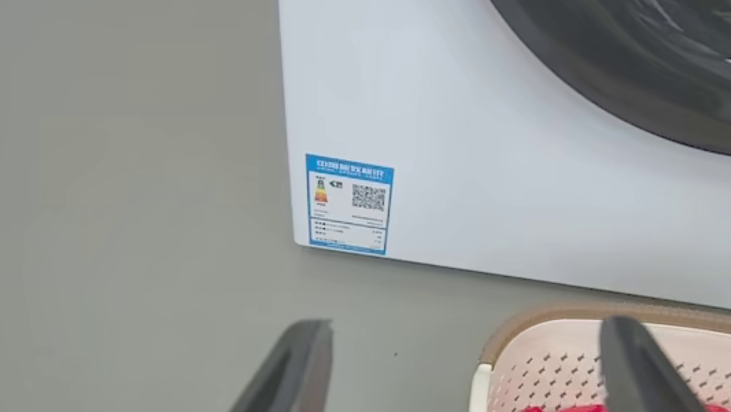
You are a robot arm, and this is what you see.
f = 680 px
Q1. Please determine how far apart point (x=284, y=47) and point (x=669, y=166) are. (in cm) Answer in JSON.
A1. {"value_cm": 28.2}

Q2. Which has more distance from the camera: point (x=442, y=338) or point (x=284, y=47)? Answer in JSON.
A2. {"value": "point (x=442, y=338)"}

Q3. Of point (x=660, y=63) and point (x=346, y=389), which has the smaller depth? Answer in JSON.
A3. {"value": "point (x=660, y=63)"}

Q4. I want to know how far point (x=669, y=166) is from the camera. (in cm) Answer in JSON.
A4. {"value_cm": 46.2}

Q5. I want to know how far point (x=59, y=300) is from the camera. (in cm) Answer in JSON.
A5. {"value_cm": 60.1}

Q6. Please tell me the depth of point (x=429, y=186) as seen from the camera. (in cm) Answer in JSON.
A6. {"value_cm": 53.0}

Q7. what's the real distance point (x=442, y=338) to point (x=59, y=300)
(in cm) Answer in JSON.
A7. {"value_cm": 32.3}

Q8. Estimate how far point (x=429, y=186) lies from point (x=660, y=63) in the physical scene. (in cm) Answer in JSON.
A8. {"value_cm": 20.5}

